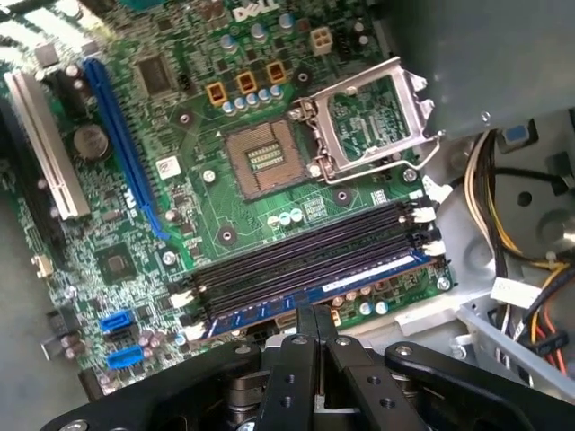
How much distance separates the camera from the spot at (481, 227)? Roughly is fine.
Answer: 0.23 meters
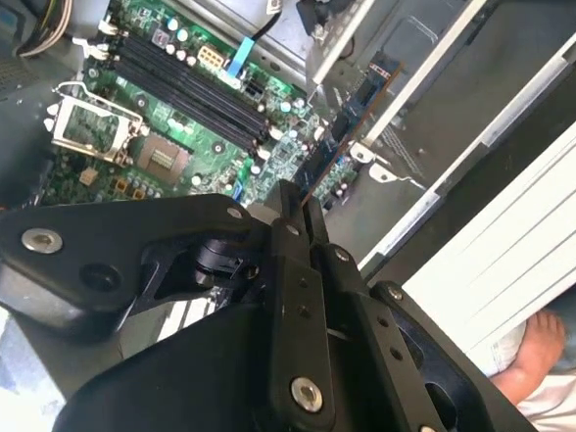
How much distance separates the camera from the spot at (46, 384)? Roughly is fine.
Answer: 0.06 meters
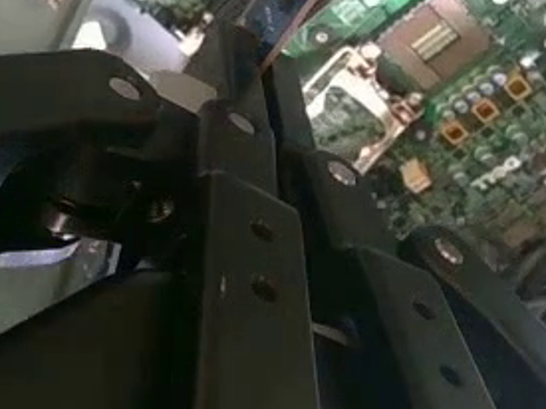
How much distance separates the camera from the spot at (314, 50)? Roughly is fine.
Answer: 0.37 meters
